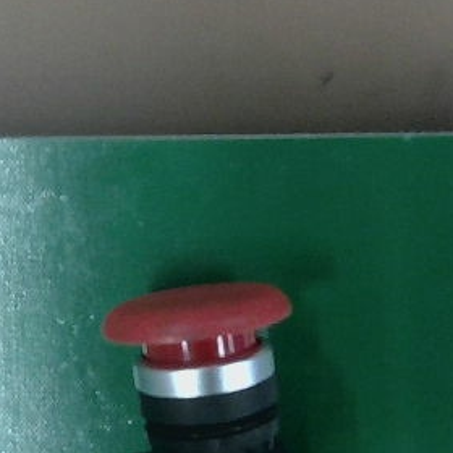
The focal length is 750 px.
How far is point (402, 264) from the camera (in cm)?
17.5
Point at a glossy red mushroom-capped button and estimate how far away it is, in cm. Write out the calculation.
Location: (188, 325)
Endpoints: (106, 336), (290, 313)
Size in pixels = sqrt((290 - 106)**2 + (336 - 313)**2) = 185 px
Real size ~ 4.0 cm
Distance = focal length * real size / size in pixels = 750 * 4.0 / 185 = 16.2 cm
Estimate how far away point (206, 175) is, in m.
0.172
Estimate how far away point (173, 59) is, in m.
0.236
